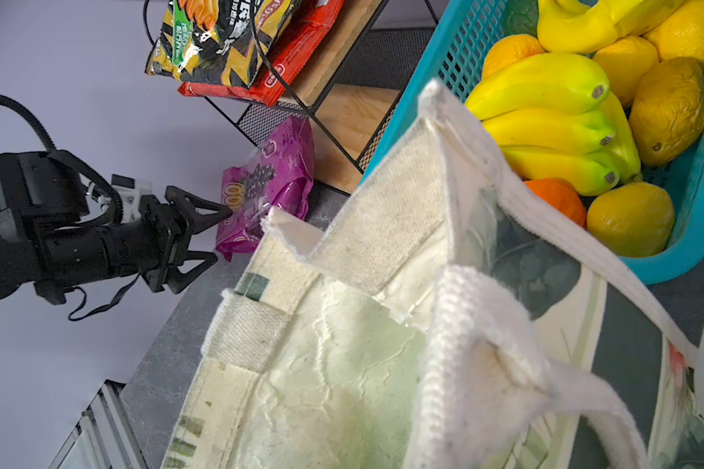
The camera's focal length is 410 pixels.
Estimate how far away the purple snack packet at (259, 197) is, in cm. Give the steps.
True size ≈ 18.6 cm
Endpoints: (216, 236), (313, 151)
Size in pixels = √((313 - 216)² + (236 - 151)²) = 129 px
Distance = focal length · true size / size in pixels = 410 · 18.6 / 129 = 59.1 cm
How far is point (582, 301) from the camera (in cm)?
15.3
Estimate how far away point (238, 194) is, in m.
0.599
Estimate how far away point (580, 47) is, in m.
0.353
